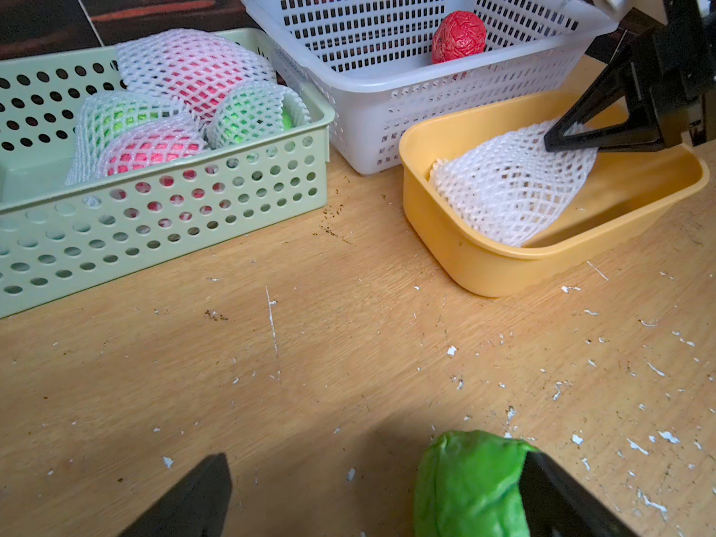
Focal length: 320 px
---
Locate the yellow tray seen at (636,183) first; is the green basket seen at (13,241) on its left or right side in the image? left
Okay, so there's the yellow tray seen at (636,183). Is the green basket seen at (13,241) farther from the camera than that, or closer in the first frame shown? closer
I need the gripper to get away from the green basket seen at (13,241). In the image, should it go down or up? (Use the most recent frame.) down
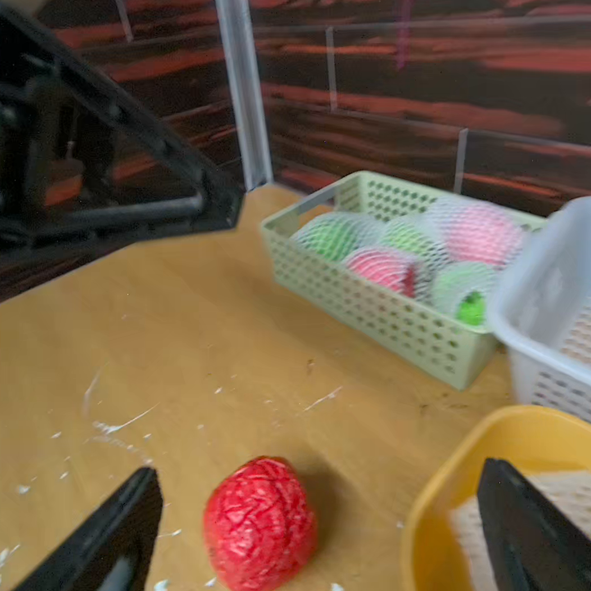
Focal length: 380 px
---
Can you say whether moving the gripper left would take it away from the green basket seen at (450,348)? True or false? true
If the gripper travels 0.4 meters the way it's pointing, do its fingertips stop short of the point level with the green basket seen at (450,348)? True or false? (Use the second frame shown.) false
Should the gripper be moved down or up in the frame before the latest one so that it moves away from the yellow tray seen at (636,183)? down
